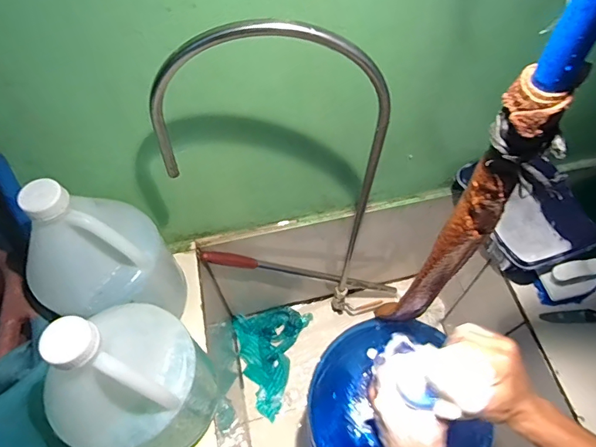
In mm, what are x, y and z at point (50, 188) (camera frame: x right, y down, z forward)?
(-239, -35, 434)

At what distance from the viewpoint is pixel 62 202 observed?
1.448ft

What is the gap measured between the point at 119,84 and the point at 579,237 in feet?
2.31

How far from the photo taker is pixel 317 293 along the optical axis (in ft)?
3.47

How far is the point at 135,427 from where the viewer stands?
43.3 cm

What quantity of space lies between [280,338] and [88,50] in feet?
2.44

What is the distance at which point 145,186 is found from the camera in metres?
0.61

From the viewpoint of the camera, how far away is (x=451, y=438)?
0.61 m

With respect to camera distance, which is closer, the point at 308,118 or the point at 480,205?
the point at 480,205

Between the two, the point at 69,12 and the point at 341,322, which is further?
the point at 341,322

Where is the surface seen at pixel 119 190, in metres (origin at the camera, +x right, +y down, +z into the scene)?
(-0.238, -0.044, 0.594)

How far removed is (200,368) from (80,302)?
180 millimetres

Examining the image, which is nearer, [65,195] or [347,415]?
[65,195]

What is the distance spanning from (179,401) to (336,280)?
510mm

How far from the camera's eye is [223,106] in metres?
0.53

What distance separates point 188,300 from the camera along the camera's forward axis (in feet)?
2.21

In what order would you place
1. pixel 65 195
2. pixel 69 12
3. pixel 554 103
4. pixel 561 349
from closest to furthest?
pixel 554 103 → pixel 69 12 → pixel 65 195 → pixel 561 349

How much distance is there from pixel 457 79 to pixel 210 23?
0.34 meters

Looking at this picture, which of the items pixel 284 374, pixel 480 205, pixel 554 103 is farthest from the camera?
pixel 284 374

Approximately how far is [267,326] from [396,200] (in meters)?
0.46

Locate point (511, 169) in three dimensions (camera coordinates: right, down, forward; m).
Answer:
(0.142, -0.036, 0.277)

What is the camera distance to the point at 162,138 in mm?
449

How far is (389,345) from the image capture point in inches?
24.07
